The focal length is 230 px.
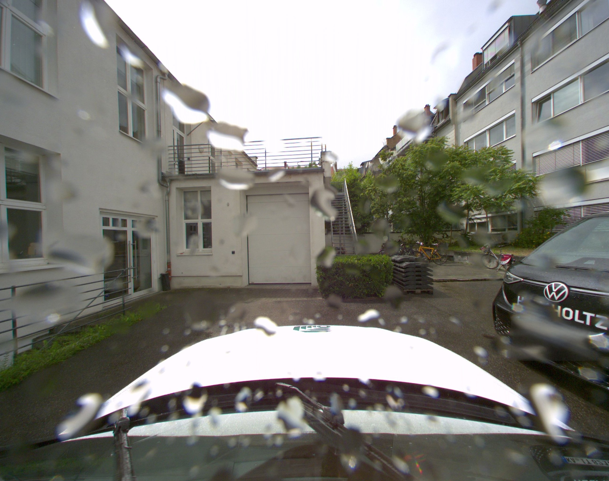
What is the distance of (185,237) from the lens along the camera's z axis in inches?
339

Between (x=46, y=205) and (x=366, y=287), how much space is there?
761 centimetres

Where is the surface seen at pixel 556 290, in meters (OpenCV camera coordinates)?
(2.56, 0.52, 2.35)

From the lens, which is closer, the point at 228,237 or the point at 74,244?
the point at 74,244

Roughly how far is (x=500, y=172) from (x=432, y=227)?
4.50 m

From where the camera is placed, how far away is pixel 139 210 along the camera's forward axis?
23.3ft

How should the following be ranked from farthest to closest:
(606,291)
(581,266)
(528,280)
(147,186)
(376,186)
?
(376,186) → (147,186) → (528,280) → (581,266) → (606,291)

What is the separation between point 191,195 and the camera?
884 cm

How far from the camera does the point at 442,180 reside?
13.3 metres

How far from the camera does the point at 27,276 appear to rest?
14.4 ft

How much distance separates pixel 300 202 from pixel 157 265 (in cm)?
546

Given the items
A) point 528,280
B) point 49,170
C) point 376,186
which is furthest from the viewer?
point 376,186

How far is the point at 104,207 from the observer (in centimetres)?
597

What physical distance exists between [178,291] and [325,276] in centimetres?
551

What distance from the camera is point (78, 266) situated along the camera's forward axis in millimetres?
5273

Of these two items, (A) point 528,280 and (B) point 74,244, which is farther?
(B) point 74,244

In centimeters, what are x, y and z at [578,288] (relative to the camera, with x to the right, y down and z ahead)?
(268, 48, 226)

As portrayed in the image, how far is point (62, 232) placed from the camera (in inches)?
200

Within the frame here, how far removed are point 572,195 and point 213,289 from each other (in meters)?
17.1

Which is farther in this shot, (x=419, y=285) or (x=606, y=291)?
(x=419, y=285)

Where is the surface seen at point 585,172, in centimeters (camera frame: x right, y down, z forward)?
(1311, -314, 1079)

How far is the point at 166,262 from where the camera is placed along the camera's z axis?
27.0 feet

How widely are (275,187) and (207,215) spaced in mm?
4807
